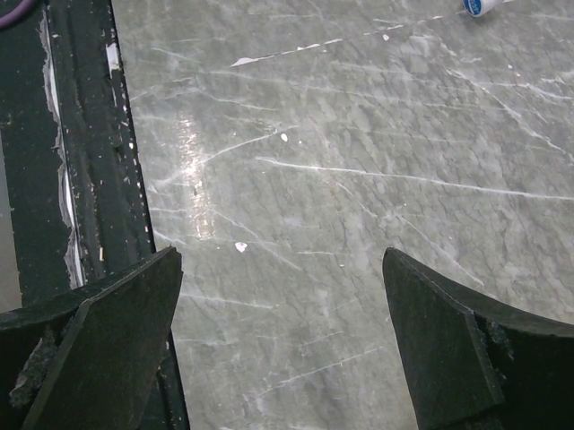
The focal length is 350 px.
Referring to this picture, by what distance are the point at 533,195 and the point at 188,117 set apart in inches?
12.58

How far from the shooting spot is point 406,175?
1.033ft

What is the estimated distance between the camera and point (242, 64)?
337 mm

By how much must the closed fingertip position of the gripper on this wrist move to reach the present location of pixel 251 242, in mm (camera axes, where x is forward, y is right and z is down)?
(156, -31, 7)

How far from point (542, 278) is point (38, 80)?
0.491 metres

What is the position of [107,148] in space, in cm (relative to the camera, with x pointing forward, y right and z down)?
(32.1, -17.1, -6.0)

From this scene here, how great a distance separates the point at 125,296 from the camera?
10.2 centimetres

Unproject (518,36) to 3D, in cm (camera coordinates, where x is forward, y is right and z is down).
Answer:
(33.9, 21.9, -17.2)

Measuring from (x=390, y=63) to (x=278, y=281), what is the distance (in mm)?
231

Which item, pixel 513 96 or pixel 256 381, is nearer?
pixel 256 381

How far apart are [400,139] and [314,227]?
0.114 m

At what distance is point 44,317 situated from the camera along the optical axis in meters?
0.076

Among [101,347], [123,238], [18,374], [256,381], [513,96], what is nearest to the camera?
[18,374]

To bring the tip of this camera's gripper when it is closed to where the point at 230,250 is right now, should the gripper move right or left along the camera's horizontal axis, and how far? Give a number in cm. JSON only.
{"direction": "left", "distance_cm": 5.0}

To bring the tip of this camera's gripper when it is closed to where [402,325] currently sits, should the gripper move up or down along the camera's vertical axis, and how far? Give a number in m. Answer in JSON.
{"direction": "down", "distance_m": 0.020}

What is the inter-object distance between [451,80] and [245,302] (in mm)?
279

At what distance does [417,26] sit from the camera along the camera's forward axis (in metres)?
0.342

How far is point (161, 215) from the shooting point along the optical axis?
310mm

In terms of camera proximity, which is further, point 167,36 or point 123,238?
point 167,36

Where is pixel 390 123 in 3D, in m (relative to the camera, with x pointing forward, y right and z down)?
(0.324, 0.089, -0.083)

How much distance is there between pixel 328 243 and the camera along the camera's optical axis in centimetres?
30.4

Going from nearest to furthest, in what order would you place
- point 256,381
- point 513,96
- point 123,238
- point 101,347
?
point 101,347
point 256,381
point 123,238
point 513,96

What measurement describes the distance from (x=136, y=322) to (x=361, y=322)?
0.219 metres

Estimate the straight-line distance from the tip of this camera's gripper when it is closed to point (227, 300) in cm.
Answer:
16.5

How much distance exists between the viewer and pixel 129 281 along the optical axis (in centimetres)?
10.5

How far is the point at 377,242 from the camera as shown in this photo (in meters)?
0.304

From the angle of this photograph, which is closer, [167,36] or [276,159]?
[276,159]
